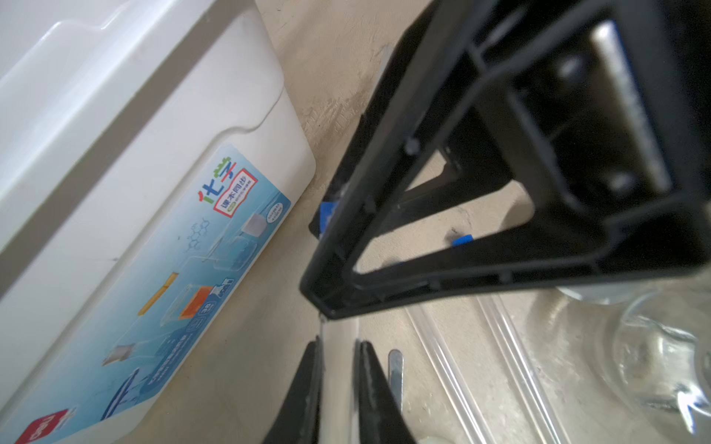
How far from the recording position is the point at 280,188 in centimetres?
19.4

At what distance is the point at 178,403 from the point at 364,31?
0.393 metres

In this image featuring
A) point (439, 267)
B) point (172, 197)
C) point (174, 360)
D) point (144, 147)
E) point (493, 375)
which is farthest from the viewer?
point (174, 360)

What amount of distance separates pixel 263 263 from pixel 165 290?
0.089 m

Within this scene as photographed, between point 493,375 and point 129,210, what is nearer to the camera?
point 129,210

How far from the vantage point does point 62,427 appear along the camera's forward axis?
13.8cm

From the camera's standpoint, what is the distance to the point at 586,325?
165 mm

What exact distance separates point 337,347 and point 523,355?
0.158 m

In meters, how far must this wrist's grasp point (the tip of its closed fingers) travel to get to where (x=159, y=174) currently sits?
0.104

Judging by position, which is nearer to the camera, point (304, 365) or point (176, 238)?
point (304, 365)

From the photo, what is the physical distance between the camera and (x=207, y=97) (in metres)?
0.108

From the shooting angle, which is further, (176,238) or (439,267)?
(176,238)

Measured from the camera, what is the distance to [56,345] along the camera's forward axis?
0.110 m

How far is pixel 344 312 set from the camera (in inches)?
2.74

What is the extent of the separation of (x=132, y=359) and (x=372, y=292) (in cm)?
17.6

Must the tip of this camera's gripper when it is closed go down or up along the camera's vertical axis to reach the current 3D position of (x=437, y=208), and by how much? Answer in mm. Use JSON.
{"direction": "up", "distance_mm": 53}

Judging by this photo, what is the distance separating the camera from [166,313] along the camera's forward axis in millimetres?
159

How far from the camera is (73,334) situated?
114 millimetres

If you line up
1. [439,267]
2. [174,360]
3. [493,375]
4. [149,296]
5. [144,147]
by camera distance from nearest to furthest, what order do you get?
[439,267] → [144,147] → [149,296] → [493,375] → [174,360]

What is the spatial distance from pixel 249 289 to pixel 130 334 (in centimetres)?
9.1

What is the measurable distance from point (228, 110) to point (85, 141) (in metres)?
0.058

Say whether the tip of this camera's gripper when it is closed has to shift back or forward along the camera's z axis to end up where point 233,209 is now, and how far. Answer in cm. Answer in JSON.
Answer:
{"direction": "forward", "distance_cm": 6.8}

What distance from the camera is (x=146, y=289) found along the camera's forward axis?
0.135 m

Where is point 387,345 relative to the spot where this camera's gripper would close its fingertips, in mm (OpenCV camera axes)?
(35, 42, 95)

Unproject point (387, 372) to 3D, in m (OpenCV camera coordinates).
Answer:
(0.034, 0.110, 0.184)

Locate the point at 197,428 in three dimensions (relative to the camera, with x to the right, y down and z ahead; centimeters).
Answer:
(-11.6, 16.2, 20.1)

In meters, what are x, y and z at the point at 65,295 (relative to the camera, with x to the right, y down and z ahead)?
(-0.112, 0.031, 0.101)
